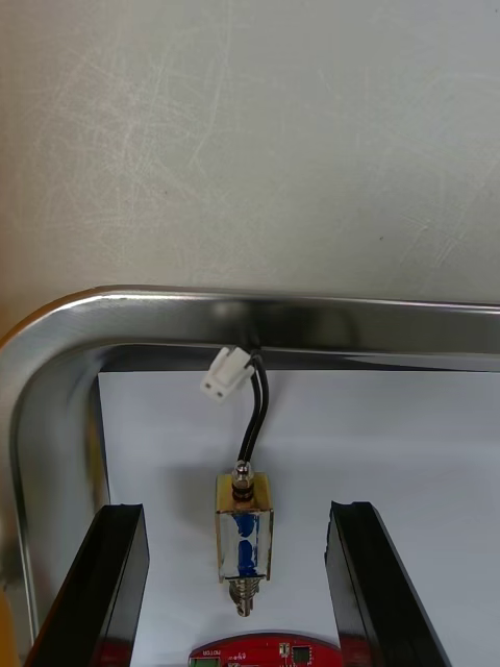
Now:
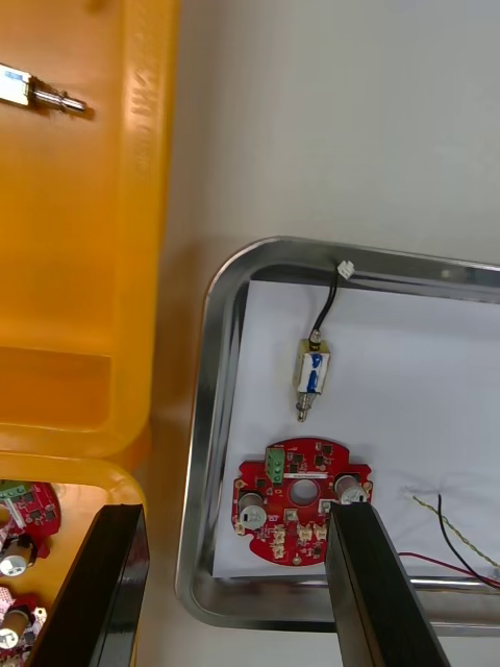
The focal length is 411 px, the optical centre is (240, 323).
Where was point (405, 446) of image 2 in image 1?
[450, 637]
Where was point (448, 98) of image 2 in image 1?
out of view
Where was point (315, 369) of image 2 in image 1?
[247, 538]
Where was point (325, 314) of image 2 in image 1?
[260, 424]
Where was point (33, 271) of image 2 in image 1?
out of view
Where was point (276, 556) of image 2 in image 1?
out of view
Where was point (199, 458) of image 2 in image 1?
out of view
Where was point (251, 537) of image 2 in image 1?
out of view
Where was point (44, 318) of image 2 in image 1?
out of view
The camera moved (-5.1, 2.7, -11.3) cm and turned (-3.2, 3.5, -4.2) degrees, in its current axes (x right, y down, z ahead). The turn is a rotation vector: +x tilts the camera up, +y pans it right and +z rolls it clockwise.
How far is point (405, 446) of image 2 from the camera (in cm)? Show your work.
Match in image 1: (450, 637)
Lens distortion: small
Corrected for the turn = (450, 637) rotated by (3.2, -3.5, 4.2) degrees = (391, 607)
Disparity in y = 607 - 446 = 161 px
Pixels from centre = 607 - 323 = 284 px
Depth = (focal length × move down - pixels from centre × move ahead) / disparity = (411 × 2.7 - 284 × (-11.3)) / 161 = (1109.7 - (-3209.2)) / 161 = 4318.9 / 161 = 26.8 cm
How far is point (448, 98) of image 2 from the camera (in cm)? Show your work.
Match in image 1: out of view, so can't triangulate
Depth ≈ 20.5 cm
